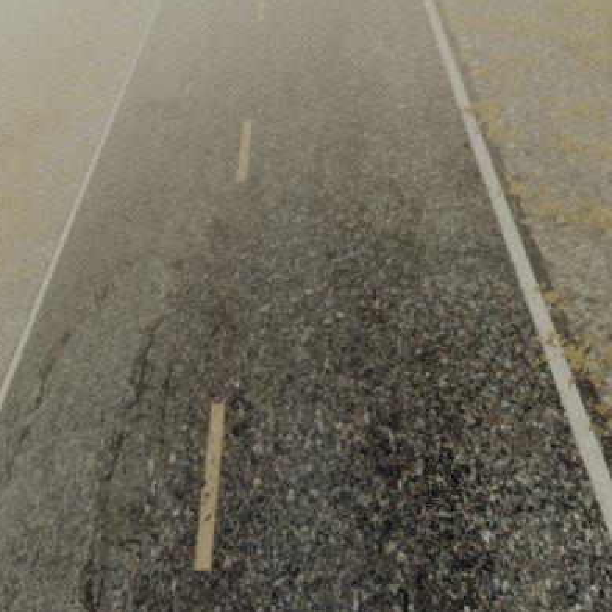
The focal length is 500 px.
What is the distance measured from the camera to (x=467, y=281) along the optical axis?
604cm

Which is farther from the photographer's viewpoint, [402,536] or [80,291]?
[80,291]

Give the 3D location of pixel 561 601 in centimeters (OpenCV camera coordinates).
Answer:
(196, 230, 405)

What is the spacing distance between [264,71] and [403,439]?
8314 millimetres

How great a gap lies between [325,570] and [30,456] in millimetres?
4115

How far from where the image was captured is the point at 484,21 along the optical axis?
9340 millimetres

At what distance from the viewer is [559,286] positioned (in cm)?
588

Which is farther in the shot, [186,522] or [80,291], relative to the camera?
[80,291]

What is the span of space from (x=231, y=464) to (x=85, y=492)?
1852 millimetres

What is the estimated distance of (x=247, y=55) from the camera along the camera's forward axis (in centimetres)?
1096

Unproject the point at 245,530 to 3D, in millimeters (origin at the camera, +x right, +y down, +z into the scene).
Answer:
(-605, 2211, 4877)

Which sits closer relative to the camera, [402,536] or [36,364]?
[402,536]

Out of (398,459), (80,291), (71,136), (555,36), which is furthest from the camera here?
(71,136)

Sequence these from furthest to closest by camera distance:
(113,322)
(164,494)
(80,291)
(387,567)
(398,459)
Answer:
1. (80,291)
2. (113,322)
3. (164,494)
4. (398,459)
5. (387,567)

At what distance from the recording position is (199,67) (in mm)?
11348

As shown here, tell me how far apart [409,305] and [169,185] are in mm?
5146

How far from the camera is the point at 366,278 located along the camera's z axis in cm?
640

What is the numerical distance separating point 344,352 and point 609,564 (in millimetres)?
2979

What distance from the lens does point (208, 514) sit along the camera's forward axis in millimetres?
5057

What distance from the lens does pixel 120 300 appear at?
24.3ft

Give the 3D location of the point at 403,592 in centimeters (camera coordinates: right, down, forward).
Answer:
(81, 242, 428)

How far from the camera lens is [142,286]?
7.44 m

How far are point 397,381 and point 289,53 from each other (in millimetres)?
7966
